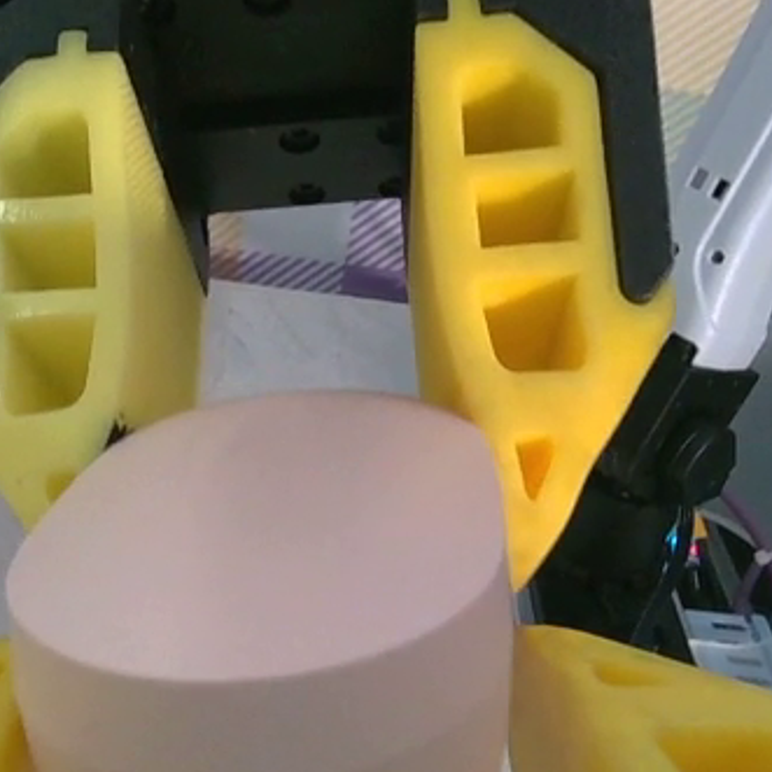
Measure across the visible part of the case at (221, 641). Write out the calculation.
Actual size ≈ 3.8 cm
Opposite edges: (10, 641), (511, 641)
Apparent size = 511 − 10 = 501 px
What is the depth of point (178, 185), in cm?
13.4
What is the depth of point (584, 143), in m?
0.098
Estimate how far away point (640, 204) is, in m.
0.097
